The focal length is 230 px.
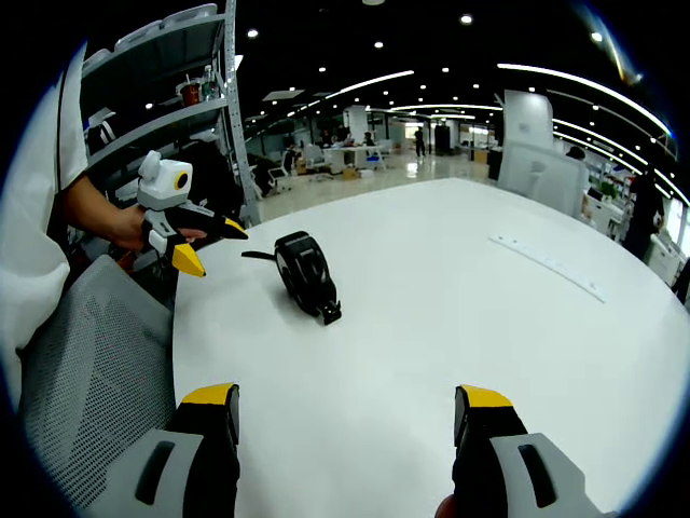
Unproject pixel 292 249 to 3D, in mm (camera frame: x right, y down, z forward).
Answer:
(-63, -27, 254)

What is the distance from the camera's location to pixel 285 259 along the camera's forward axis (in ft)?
0.87

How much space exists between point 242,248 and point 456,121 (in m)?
6.25

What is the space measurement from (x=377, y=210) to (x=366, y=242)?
7.09 inches

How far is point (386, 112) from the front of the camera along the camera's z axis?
4675mm

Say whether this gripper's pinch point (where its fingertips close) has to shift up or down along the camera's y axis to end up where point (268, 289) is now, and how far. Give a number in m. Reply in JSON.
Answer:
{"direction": "up", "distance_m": 0.038}

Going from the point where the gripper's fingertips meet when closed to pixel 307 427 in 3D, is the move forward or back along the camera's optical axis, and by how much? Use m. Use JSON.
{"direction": "forward", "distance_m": 0.030}

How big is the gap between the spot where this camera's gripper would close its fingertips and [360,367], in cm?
8.5

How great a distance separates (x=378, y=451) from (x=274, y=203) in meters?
3.74

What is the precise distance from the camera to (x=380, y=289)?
0.30 meters

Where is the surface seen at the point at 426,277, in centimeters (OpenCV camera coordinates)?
(11.1, 0.6, 31.3)

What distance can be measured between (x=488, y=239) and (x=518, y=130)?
4.92 meters

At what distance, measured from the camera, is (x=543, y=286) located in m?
0.27

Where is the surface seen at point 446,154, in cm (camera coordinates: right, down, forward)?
(244.3, -294.1, 473.5)

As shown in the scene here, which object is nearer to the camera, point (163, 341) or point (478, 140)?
point (163, 341)

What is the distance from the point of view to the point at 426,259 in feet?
1.15

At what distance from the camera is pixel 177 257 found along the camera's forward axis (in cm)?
19.3

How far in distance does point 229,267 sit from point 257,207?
0.69 metres

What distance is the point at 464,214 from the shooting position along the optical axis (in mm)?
514

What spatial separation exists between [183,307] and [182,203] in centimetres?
16.7

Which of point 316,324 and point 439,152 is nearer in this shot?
point 316,324

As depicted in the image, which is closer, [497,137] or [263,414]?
[263,414]

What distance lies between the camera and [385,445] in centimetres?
13.9

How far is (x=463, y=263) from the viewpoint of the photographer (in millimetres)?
333

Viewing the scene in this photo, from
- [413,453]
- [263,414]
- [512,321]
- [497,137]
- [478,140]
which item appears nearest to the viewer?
[413,453]

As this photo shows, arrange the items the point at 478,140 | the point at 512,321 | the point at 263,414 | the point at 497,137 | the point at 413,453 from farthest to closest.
the point at 478,140 > the point at 497,137 > the point at 512,321 > the point at 263,414 > the point at 413,453

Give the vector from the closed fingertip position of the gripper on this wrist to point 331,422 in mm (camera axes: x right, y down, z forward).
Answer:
(-18, 61, 34)
